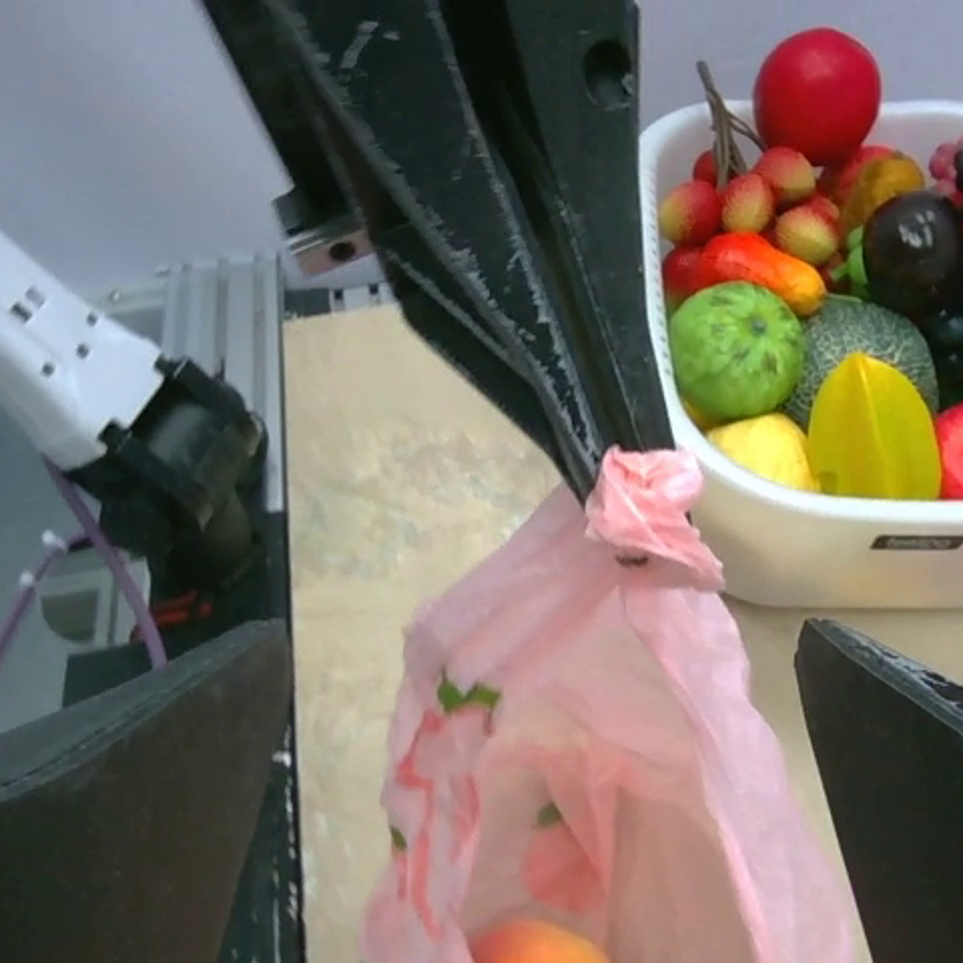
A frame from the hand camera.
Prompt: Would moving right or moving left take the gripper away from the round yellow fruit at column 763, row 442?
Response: left

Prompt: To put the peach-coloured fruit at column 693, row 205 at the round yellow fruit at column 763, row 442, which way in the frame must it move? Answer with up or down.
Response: down

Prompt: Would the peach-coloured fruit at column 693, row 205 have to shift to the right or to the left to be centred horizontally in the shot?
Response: left

